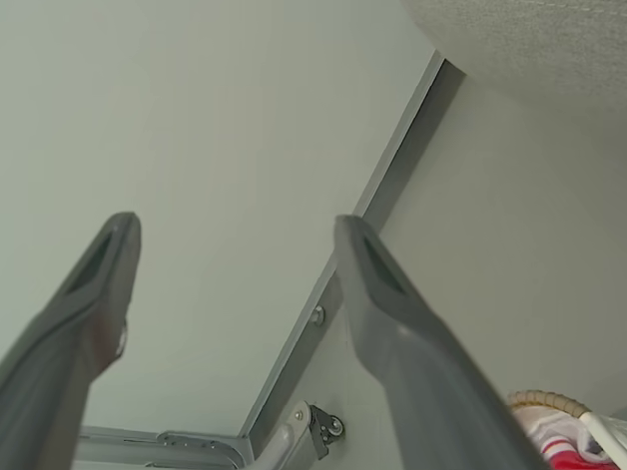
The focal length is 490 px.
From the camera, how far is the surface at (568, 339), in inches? 22.0 in.
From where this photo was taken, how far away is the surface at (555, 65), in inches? 10.4 in.
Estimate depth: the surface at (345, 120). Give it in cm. 71.2 cm.
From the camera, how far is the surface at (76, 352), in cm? 7.4 cm.
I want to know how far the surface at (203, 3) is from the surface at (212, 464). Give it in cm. 80.2 cm.
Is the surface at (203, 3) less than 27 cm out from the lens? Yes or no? No.
